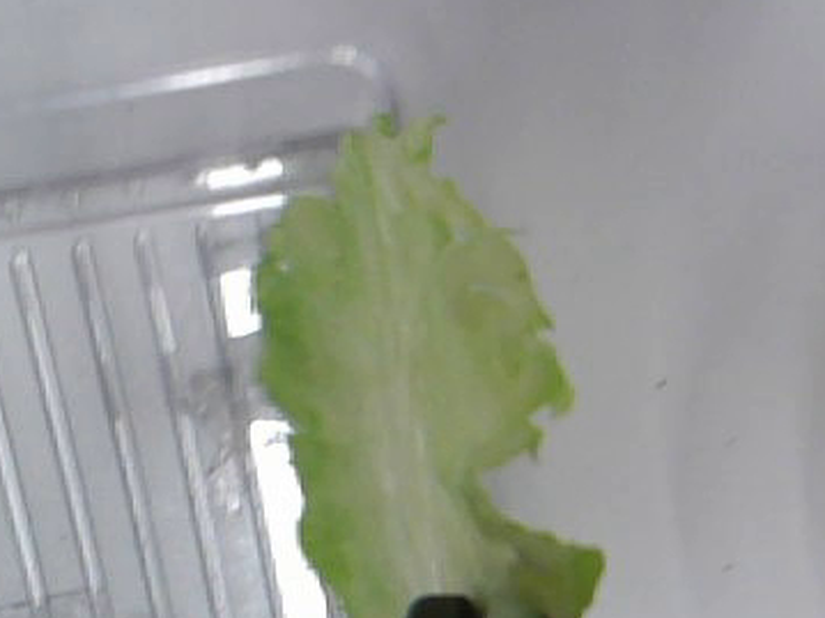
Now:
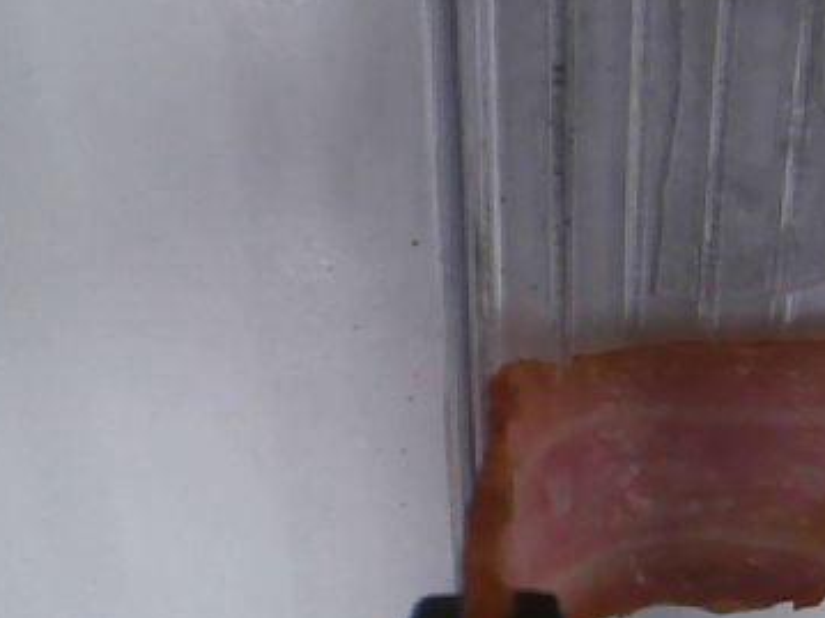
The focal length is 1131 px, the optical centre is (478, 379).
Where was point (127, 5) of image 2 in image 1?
out of view
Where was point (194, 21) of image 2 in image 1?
out of view
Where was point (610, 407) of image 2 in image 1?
out of view
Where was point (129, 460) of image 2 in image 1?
out of view
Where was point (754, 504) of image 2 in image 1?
out of view
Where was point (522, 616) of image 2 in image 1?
on the gripper
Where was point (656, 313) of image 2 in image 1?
out of view
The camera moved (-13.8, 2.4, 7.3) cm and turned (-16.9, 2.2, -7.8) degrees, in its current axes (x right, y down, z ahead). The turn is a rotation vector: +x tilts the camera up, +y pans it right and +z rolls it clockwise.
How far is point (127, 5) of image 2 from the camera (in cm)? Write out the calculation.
In image 1: out of view, so can't triangulate
Depth by eye ≈ 14.5 cm
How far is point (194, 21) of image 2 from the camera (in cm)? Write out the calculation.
In image 1: out of view, so can't triangulate
Depth by eye ≈ 14.6 cm
